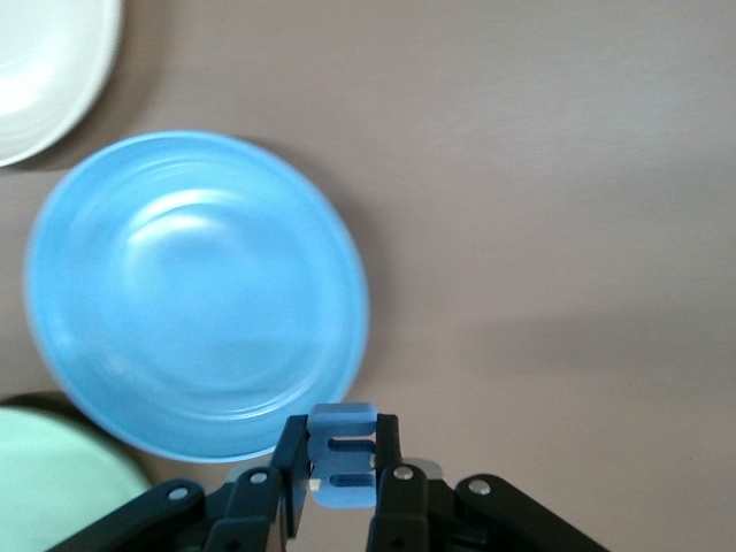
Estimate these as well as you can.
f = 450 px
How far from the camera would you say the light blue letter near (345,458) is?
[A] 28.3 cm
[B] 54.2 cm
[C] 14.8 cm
C
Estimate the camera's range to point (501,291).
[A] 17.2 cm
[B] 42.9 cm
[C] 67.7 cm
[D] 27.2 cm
D
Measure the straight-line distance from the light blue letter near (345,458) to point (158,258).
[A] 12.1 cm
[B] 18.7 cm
B
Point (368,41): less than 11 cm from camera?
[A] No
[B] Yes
A
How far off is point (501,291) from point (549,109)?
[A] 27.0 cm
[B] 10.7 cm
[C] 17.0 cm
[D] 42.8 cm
B
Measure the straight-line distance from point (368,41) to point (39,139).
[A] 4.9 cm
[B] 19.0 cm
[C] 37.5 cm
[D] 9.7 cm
B
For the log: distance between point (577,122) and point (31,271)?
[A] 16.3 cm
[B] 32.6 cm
B
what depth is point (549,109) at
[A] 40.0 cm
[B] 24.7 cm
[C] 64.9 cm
B
